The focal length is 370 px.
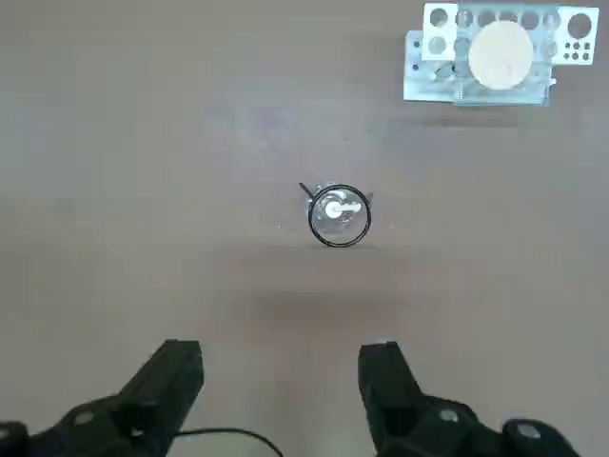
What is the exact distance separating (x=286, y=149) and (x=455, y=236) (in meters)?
0.31

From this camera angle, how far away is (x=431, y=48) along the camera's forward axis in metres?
0.47

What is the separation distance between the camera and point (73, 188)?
59.2 centimetres

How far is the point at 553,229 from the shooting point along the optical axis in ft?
1.99

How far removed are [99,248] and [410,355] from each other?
1.831ft

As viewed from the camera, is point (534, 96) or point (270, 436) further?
point (270, 436)

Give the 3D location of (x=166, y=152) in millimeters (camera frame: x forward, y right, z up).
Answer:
(584, -225, 127)

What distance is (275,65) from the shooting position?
22.22 inches

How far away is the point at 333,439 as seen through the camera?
2.179 feet

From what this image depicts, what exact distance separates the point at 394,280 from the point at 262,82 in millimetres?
383

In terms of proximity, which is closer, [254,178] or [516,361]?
[254,178]

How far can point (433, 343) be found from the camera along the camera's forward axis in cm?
63.6

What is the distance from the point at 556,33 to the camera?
0.47 meters

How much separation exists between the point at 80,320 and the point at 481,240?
27.20 inches

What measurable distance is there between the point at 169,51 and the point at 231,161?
189mm

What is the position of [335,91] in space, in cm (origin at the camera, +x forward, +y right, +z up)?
(57.0, 4.3, 21.8)

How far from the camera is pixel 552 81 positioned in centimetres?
49.9

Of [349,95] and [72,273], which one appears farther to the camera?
[72,273]

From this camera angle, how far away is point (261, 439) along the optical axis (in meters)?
0.66

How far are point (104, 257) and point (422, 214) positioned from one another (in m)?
0.53

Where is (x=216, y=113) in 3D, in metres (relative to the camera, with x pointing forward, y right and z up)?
(0.575, -0.142, 0.186)
